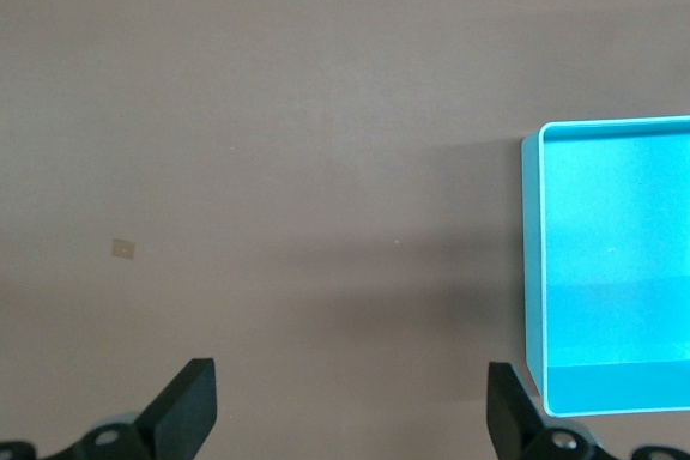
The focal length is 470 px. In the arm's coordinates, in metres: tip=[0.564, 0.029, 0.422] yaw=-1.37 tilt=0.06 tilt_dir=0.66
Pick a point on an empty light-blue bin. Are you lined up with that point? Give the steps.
Empty light-blue bin: at (533, 264)
Going straight down, the gripper lands at: (383, 231)
Gap right in the picture ≈ 0.175 m
Gap up in the picture ≈ -0.034 m
Picture right, in the arm's axes = (cos(yaw), sin(yaw)) = (cos(-1.37), sin(-1.37)) = (0.199, -0.980)
Picture up, in the arm's axes = (-sin(yaw), cos(yaw)) = (0.980, 0.199)
Move = gap right × picture right + gap up × picture up = 0.175 × (0.199, -0.980) + (-0.034) × (0.980, 0.199) = (0.002, -0.178) m
Goal = tip + move = (0.564, 0.029) + (0.002, -0.178) = (0.566, -0.149) m
Length of the move = √(0.002² + (-0.178)²) = 0.178 m
Lined up (within 0.02 m)? 0.178 ≥ 0.02, so no
